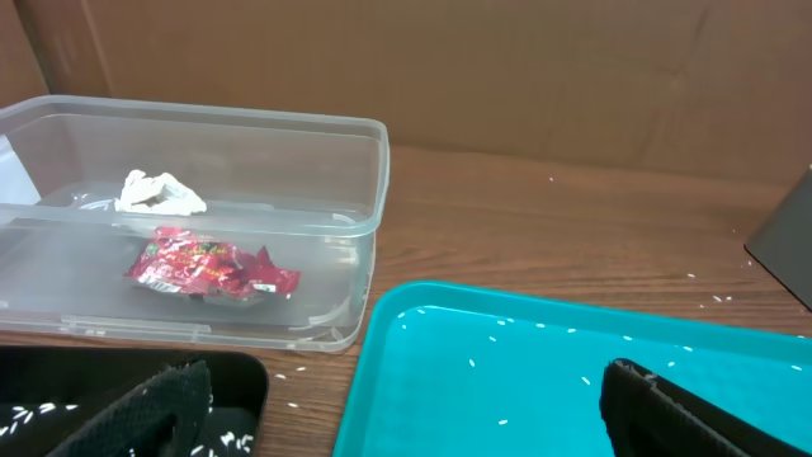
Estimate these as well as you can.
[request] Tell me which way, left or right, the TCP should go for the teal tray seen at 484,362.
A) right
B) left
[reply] A) right
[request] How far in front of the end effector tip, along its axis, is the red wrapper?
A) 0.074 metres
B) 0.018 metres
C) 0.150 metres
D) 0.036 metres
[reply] C) 0.150 metres
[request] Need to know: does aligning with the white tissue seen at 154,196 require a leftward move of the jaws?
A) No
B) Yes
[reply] B) Yes
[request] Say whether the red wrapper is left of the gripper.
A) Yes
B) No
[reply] A) Yes
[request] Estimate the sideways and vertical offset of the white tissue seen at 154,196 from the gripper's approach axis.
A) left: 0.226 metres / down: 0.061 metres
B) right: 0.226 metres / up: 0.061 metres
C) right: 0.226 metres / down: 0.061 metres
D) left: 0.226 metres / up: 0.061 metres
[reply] A) left: 0.226 metres / down: 0.061 metres
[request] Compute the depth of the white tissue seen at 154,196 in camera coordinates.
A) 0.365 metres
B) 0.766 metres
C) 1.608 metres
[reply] A) 0.365 metres
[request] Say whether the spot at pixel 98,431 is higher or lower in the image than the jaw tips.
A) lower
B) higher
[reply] A) lower
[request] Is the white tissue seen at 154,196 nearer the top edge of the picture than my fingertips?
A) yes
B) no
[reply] A) yes
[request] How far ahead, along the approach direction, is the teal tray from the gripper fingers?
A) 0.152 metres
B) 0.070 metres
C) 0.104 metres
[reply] A) 0.152 metres
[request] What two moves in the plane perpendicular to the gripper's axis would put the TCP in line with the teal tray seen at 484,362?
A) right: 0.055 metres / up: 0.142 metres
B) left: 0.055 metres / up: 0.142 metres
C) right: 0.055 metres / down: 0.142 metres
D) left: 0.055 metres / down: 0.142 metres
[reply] C) right: 0.055 metres / down: 0.142 metres
